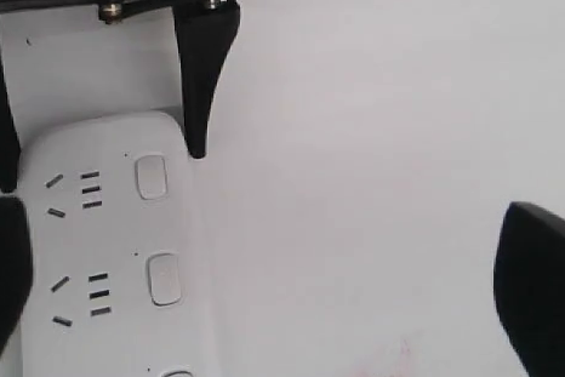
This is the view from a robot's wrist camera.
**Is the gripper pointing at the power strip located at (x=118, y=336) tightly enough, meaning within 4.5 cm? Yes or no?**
no

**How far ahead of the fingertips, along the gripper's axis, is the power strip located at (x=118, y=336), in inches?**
3.3 in in the pointing direction.

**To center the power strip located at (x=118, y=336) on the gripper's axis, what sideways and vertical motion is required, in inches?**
The gripper should go 2.1 in to the left and 3.5 in down.

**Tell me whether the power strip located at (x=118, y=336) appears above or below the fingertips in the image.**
The power strip located at (x=118, y=336) appears below the fingertips in the image.

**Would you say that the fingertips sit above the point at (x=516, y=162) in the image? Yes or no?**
No.

